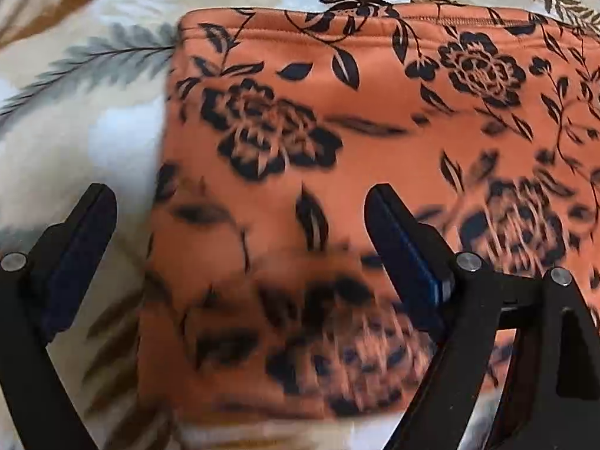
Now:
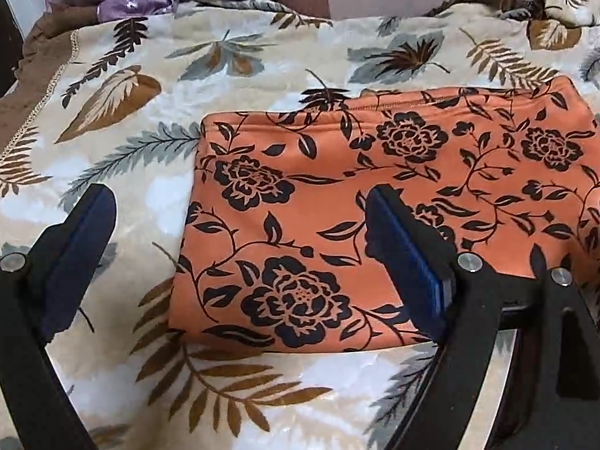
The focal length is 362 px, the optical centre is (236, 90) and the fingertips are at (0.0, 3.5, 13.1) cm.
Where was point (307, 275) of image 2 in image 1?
[379, 311]
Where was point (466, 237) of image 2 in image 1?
[572, 229]
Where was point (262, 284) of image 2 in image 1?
[302, 329]
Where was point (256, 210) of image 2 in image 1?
[280, 182]
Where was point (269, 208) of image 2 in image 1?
[302, 180]
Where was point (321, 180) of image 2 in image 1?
[379, 129]
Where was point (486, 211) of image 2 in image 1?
[585, 190]
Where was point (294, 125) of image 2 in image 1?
[328, 34]
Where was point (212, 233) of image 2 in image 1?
[205, 225]
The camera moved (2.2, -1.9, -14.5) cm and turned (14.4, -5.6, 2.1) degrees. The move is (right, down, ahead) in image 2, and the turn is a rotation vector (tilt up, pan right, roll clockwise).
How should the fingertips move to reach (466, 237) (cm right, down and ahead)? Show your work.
Same point in image 1: (572, 229)
Lens distortion: too large to triangulate
Depth by eye ≈ 22.7 cm
Right of the camera ≈ 18.3 cm
Down from the camera ≈ 11.8 cm
Offset = (right, down, depth) - fingertips = (18.3, 11.8, 22.7) - (0.0, 3.5, 13.1) = (18.3, 8.3, 9.6) cm
Between the fingers? no
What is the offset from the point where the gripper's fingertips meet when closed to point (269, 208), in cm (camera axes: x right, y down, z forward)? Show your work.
Same point in image 1: (302, 180)
Lens distortion: small
With the camera's turn undone = (302, 180) rotated by (-14.4, 5.6, -2.1) degrees = (354, 286)
Shift in x = 354 - 269 = 85 px
Pixels from centre = 354 - 236 = 118 px
Depth = (focal length × move right - pixels from centre × move ahead) / shift = (362 × 2.2 - 118 × (-14.5)) / 85 = (796.4 - (-1711)) / 85 = 2507.4 / 85 = 29.5 cm
Right of the camera ≈ 2.8 cm
Down from the camera ≈ 10.1 cm
Offset = (right, down, depth) - fingertips = (2.8, 10.1, 29.5) - (0.0, 3.5, 13.1) = (2.8, 6.6, 16.4) cm
Between the fingers? no
